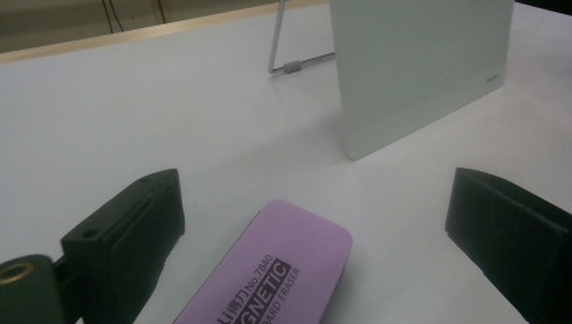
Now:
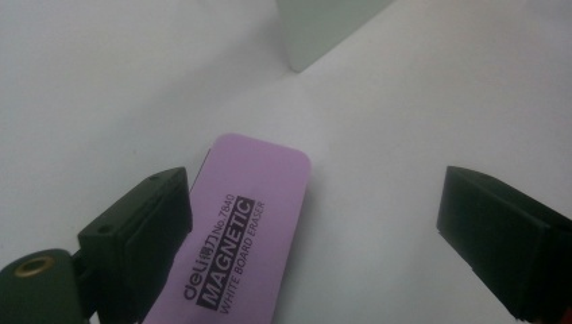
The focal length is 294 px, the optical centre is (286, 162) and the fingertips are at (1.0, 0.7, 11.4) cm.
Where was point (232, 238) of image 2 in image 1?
[261, 298]
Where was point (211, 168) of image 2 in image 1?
[256, 228]
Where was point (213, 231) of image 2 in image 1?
[246, 287]
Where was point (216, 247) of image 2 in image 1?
[245, 303]
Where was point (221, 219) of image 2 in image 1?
[256, 277]
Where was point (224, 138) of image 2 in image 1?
[274, 204]
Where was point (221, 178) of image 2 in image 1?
[263, 239]
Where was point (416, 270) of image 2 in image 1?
out of view
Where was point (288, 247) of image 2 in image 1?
[317, 320]
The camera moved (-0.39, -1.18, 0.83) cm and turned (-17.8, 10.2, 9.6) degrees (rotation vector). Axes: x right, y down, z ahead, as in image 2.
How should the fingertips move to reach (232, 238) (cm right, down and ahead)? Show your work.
Same point in image 1: (261, 298)
Lens distortion: small
Without the rotation = (261, 298) rotated by (17.8, -10.2, -9.6) degrees = (226, 207)
Disparity in y = 207 − 238 = -31 px
Pixels from centre = 207 − 162 = 45 px
Depth = (focal length × move down − pixels from centre × move ahead) ÷ disparity = (294 × (-1.18) − 45 × 0.83) ÷ (-31) = (-346.92 − 37.35) ÷ (-31) = -384.27 ÷ (-31) = 12.4 cm
Right of the camera = (x − centre x) × depth ÷ focal length = (232 − 286) × 12.4 ÷ 294 = -2.3 cm
Down from the camera = (y − centre y) × depth ÷ focal length = (238 − 162) × 12.4 ÷ 294 = 3.2 cm
Offset = (right, down, depth) − fingertips = (-2.3, 3.2, 12.4) − (1.0, 0.7, 11.4) = (-3.3, 2.5, 1.0) cm
Is that point where the fingertips would close? no
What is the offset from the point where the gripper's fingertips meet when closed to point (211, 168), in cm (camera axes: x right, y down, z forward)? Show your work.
Same point in image 1: (256, 228)
Lens distortion: small
Without the rotation = (256, 228) rotated by (17.8, -10.2, -9.6) degrees = (207, 145)
Disparity in y = 145 − 168 = -23 px
Pixels from centre = 145 − 162 = -17 px
Depth = (focal length × move down − pixels from centre × move ahead) ÷ disparity = (294 × (-1.18) − (-17) × 0.83) ÷ (-23) = (-346.92 − (-14.11)) ÷ (-23) = -332.81 ÷ (-23) = 14.5 cm
Right of the camera = (x − centre x) × depth ÷ focal length = (211 − 286) × 14.5 ÷ 294 = -3.7 cm
Down from the camera = (y − centre y) × depth ÷ focal length = (168 − 162) × 14.5 ÷ 294 = 0.3 cm
Offset = (right, down, depth) − fingertips = (-3.7, 0.3, 14.5) − (1.0, 0.7, 11.4) = (-4.7, -0.4, 3.1) cm
Is that point where the fingertips would close? no
